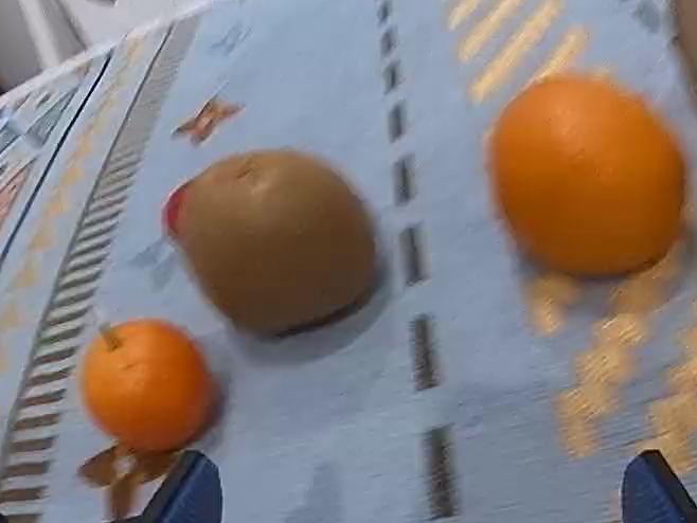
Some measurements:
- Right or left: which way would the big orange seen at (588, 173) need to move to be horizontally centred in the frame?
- left
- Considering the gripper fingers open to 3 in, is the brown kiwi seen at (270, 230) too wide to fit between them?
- no
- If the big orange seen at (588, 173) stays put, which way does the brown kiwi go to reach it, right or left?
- right
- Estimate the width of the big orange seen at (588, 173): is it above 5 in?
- no
